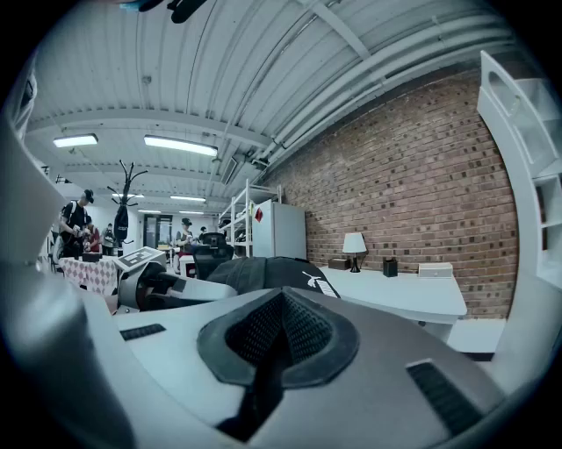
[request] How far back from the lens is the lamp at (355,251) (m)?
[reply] 1.04 m from the camera.
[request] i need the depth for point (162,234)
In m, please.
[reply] 3.89 m.
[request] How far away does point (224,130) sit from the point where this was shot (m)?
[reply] Depth: 1.75 m.
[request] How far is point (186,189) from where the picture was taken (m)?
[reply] It's roughly 4.16 m from the lens.
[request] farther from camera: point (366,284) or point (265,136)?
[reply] Probably point (265,136).
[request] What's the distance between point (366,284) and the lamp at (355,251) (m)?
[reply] Estimated: 0.33 m.
